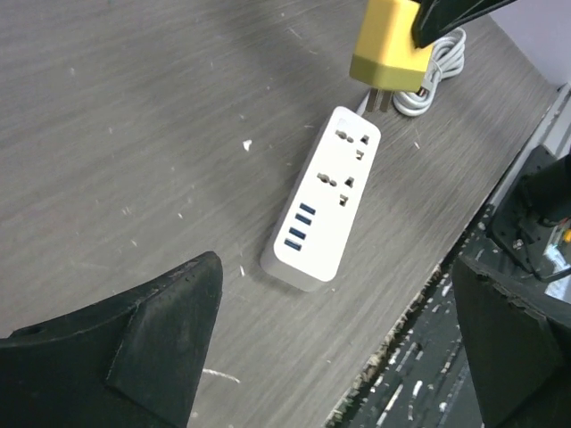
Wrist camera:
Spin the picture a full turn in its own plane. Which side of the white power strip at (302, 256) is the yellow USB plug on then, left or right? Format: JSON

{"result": "right"}

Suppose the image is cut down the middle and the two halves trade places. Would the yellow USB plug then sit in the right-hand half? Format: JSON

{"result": "no"}

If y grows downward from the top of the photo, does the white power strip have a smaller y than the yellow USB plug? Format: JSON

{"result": "no"}

